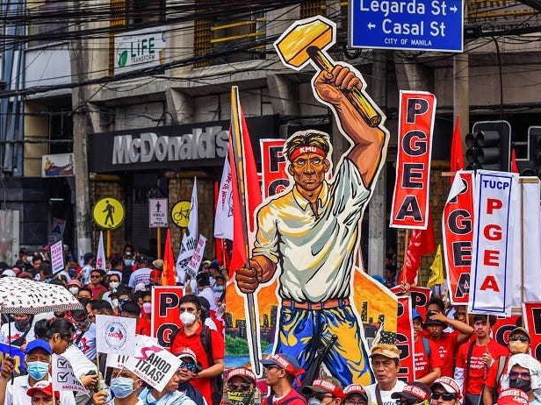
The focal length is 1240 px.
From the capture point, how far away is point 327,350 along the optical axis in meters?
9.59

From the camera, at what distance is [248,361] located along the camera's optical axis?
972 centimetres

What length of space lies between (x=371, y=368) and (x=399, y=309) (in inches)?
53.2

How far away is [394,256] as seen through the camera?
21.1m

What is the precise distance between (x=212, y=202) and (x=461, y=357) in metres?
15.5

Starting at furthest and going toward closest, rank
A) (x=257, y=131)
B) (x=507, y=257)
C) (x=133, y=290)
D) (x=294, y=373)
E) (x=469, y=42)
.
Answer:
(x=257, y=131)
(x=469, y=42)
(x=133, y=290)
(x=507, y=257)
(x=294, y=373)

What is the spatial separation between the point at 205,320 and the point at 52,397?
146 inches

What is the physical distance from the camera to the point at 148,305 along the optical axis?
42.8 feet

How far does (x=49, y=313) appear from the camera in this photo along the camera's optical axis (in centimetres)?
1251

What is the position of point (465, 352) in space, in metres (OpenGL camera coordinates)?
(1.63, -1.26, -10.33)

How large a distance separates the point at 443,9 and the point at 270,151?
2.07 m

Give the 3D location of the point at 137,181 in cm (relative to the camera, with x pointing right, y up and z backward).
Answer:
(-306, 50, -2856)

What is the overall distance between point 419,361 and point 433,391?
3.46 m

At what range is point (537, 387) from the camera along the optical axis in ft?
26.9

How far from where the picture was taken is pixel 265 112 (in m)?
23.3

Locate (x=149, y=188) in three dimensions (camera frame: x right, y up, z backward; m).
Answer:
(-2.75, 0.33, -28.26)

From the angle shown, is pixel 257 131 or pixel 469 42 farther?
pixel 257 131

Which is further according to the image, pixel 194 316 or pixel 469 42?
pixel 469 42

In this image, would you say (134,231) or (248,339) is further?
(134,231)

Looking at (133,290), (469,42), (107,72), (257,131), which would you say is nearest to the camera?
(133,290)

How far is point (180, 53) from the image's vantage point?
24904mm

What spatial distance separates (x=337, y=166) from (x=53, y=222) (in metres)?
23.9

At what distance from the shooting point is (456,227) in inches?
433
